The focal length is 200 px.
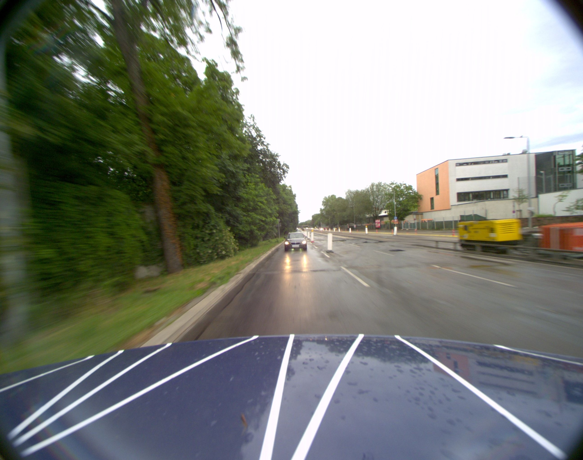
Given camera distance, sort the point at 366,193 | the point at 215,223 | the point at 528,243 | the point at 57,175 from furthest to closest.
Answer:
the point at 366,193 → the point at 215,223 → the point at 528,243 → the point at 57,175

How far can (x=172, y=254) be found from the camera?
11.0 meters

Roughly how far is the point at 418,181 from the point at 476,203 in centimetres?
1944

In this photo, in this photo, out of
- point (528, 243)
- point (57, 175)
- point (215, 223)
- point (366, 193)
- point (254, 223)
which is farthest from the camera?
point (366, 193)

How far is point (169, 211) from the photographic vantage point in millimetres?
10842

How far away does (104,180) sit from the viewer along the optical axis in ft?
28.8

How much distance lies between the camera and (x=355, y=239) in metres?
26.7

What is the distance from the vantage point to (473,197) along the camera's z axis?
4183 centimetres

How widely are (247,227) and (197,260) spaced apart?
24.1 feet

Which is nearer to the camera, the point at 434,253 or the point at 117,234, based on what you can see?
the point at 117,234

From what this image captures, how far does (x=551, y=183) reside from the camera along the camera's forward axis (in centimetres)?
4076

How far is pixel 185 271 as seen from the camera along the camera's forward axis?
11438 mm

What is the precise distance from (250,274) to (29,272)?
216 inches

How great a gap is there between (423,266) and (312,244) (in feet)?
42.5

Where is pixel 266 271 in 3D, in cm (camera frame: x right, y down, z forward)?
(-111, 163, 854)

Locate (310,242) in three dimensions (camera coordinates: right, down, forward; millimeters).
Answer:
(2025, 1207, 23901)

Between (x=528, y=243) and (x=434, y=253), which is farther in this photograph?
(x=434, y=253)

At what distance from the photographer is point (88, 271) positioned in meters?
6.70

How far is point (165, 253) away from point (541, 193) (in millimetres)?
52287

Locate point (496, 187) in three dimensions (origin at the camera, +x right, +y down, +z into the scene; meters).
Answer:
(41.36, -9.14, 41.46)

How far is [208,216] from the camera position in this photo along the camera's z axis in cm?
1412

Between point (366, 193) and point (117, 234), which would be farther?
point (366, 193)

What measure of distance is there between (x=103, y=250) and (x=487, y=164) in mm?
59099
